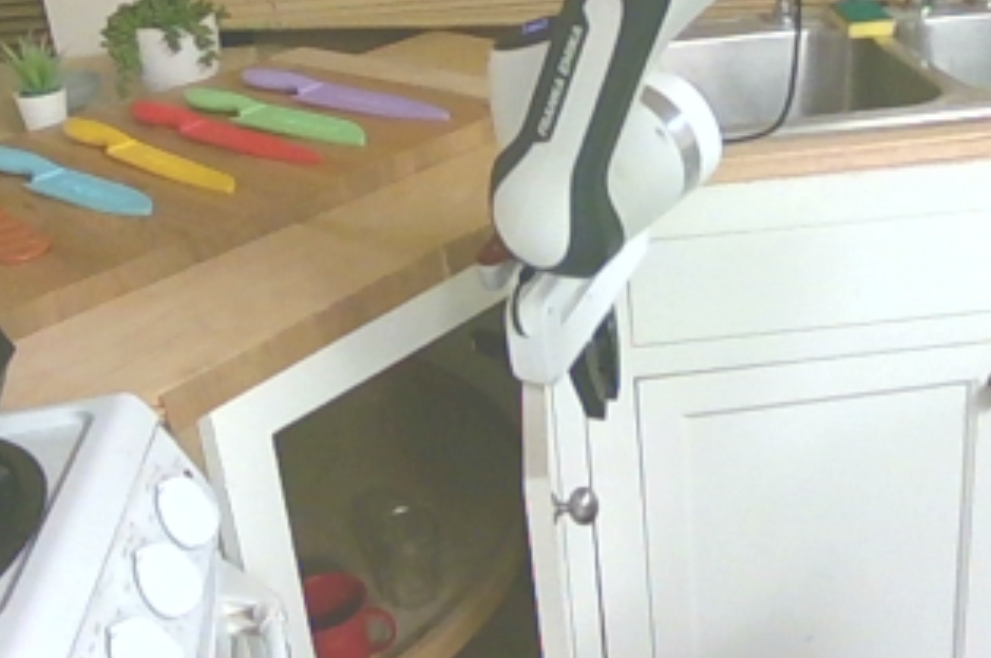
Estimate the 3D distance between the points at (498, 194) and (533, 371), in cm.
18.2
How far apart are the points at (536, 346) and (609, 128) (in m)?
0.243
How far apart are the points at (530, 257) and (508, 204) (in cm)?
3.9
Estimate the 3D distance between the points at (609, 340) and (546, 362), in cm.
12.5
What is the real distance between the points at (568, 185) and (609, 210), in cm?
3.3
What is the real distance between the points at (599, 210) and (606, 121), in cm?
6.6
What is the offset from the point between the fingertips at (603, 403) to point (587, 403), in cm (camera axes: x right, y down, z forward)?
-1.4, -0.4, -2.3
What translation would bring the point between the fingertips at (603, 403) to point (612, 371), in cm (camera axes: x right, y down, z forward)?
0.8, -2.8, -0.8
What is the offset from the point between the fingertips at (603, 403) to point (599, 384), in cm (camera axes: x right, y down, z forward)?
-0.3, -2.2, -3.6
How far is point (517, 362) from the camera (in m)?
0.950
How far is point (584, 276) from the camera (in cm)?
83.0
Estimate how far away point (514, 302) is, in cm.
91.9
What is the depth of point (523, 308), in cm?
93.0
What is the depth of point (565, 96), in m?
0.760
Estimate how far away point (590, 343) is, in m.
1.020
